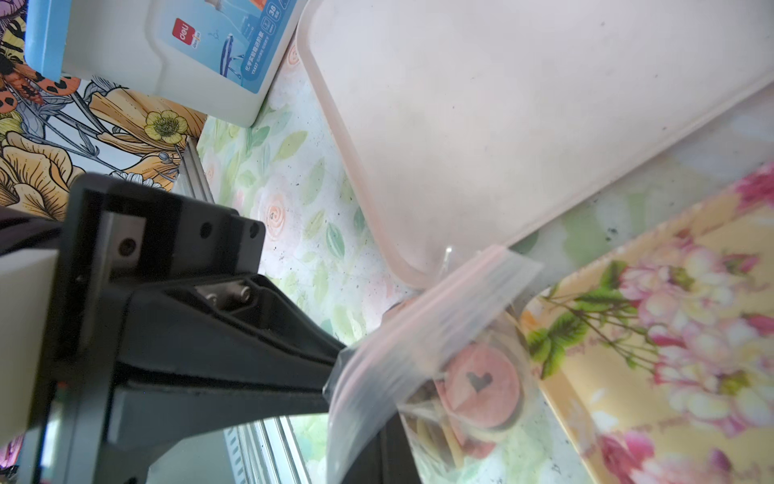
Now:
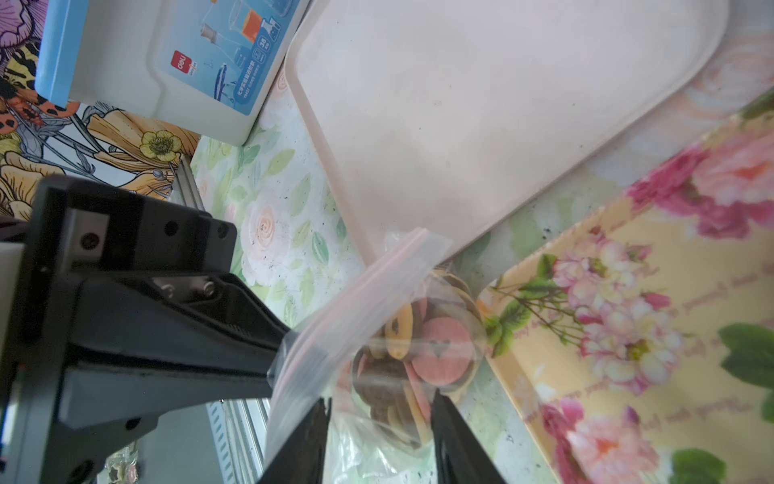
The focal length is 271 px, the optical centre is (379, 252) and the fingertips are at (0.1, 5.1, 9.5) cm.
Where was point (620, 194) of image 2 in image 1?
[725, 189]
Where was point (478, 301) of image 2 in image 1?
[524, 313]
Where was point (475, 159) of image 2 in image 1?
[521, 144]
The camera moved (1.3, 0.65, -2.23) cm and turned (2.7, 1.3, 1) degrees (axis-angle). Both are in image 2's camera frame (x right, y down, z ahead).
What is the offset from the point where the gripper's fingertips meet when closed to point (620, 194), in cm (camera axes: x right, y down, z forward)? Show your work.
In image 1: (725, 189)
Lens distortion: small
Corrected for the turn = (725, 189) rotated by (-2.7, -1.3, -1) degrees = (705, 198)
Parallax in x = 705 - 620 = 85 px
Pixels from centre = 705 - 379 = 326 px
Depth = (focal length * move right - pixels from centre * move ahead) / parallax = (271 * 1.3 - 326 * (-2.23)) / 85 = (352.3 - (-726.98)) / 85 = 1079.28 / 85 = 12.7 cm
Right of the camera = (x - centre x) * depth / focal length = (620 - 379) * 12.7 / 271 = 11.3 cm
Down from the camera = (y - centre y) * depth / focal length = (194 - 252) * 12.7 / 271 = -2.7 cm
Offset = (right, down, depth) - fingertips = (11.3, -2.7, 12.7) - (0.1, 5.1, 9.5) = (11.2, -7.8, 3.2) cm
Between the fingers? no
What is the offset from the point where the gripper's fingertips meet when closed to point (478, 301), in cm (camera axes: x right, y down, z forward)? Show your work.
In image 1: (524, 313)
Lens distortion: small
Corrected for the turn = (524, 313) rotated by (-2.7, -1.3, -1) degrees = (519, 323)
Parallax in x = 519 - 478 = 41 px
Pixels from centre = 519 - 379 = 140 px
Depth = (focal length * move right - pixels from centre * move ahead) / parallax = (271 * 1.3 - 140 * (-2.23)) / 41 = (352.3 - (-312.2)) / 41 = 664.5 / 41 = 16.2 cm
Right of the camera: about 5.9 cm
Down from the camera: about 2.7 cm
Offset = (right, down, depth) - fingertips = (5.9, 2.7, 16.2) - (0.1, 5.1, 9.5) = (5.8, -2.4, 6.7) cm
Between the fingers? no
